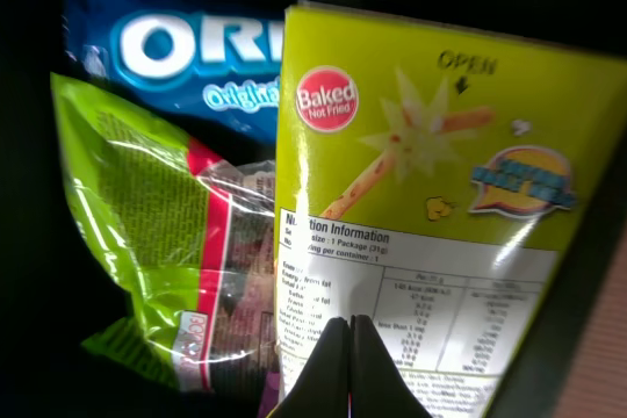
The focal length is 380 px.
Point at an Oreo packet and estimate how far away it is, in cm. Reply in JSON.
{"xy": [188, 52], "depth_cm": 12.5}
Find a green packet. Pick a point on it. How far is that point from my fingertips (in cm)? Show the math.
Where the fingertips would meet: at (342, 345), depth ~ 9.5 cm
Green packet: at (452, 125), depth ~ 8.4 cm
Forward = object depth - fingertip depth = 8.4 - 9.5 = -1.1 cm
Right of the fingertips ~ 2.4 cm
Down from the fingertips ~ -5.3 cm
Distance = sqrt(forward**2 + right**2 + down**2) = sqrt((-1.1)**2 + 2.4**2 + (-5.3)**2) = 5.9 cm
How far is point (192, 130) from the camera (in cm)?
13.7
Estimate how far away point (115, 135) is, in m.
0.135
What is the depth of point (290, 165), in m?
0.093
